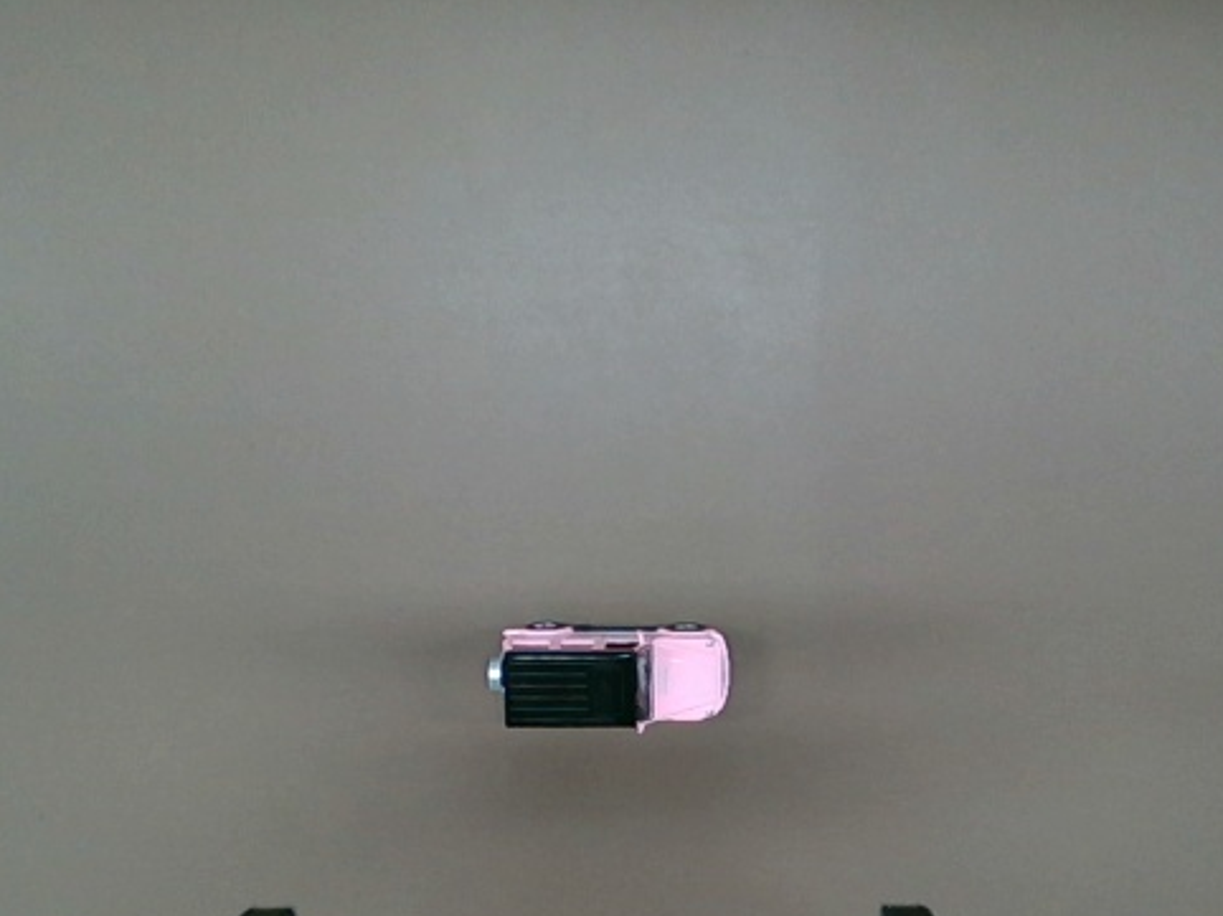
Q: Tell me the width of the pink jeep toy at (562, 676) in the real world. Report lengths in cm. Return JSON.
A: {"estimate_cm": 5.3}
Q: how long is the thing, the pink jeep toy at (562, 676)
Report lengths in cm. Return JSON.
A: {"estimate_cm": 13.1}
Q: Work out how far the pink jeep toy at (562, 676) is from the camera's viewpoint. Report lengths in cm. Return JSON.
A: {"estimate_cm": 51.6}
